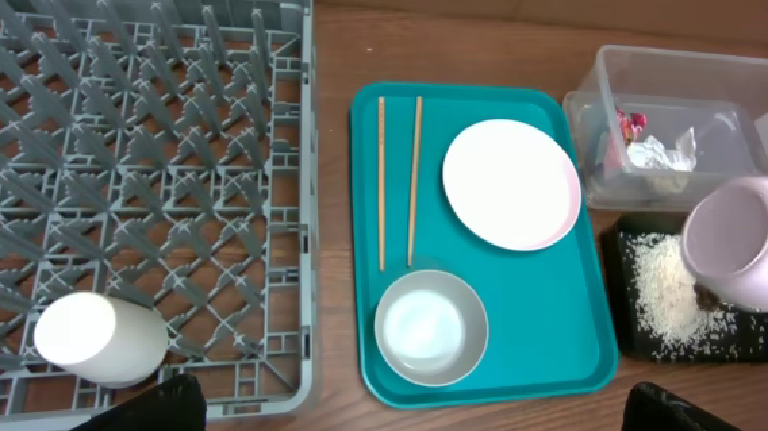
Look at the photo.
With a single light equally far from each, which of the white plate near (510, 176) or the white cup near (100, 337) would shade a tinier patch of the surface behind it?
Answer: the white cup
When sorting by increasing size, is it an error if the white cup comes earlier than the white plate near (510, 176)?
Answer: no
